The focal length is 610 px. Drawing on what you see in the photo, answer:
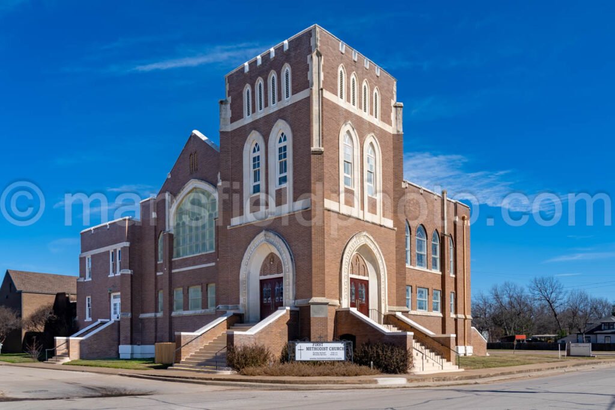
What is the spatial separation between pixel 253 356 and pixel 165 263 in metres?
15.8

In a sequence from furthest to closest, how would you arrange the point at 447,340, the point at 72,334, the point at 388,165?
the point at 72,334 → the point at 388,165 → the point at 447,340

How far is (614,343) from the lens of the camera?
68.9 metres

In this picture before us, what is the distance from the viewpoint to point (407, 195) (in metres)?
36.6

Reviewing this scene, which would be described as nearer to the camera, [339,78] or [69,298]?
[339,78]

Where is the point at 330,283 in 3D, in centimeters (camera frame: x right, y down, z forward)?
(102, 344, 2706)

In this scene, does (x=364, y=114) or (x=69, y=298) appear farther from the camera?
(x=69, y=298)

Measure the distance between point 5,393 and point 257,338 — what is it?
9342 mm

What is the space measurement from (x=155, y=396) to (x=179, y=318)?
19101 millimetres

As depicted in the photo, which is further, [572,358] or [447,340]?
[572,358]

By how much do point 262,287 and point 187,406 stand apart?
1453cm

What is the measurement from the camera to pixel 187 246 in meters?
37.5

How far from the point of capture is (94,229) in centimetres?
4469

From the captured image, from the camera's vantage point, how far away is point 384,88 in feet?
108

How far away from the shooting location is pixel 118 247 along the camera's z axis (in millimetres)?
41594

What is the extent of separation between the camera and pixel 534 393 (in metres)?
17.7

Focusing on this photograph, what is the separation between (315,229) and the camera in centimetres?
2694

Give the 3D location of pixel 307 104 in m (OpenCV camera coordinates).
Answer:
(0.01, -4.59, 28.11)

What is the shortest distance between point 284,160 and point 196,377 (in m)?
11.1

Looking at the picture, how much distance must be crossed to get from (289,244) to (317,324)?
3976mm

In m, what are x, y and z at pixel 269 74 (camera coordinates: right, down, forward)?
(-1.86, -6.46, 30.50)

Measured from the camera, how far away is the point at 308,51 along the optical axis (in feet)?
93.1

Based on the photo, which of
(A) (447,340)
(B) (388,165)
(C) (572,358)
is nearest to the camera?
(A) (447,340)
